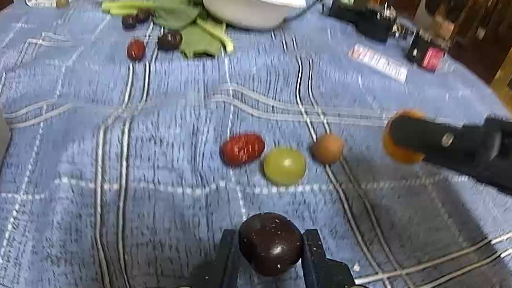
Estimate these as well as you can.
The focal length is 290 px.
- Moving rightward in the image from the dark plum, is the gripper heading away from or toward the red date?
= away from
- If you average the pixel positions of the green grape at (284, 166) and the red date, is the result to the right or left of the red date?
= right
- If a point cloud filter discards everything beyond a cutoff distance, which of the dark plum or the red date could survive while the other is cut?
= the dark plum
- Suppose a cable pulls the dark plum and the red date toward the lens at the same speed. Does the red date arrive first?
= no
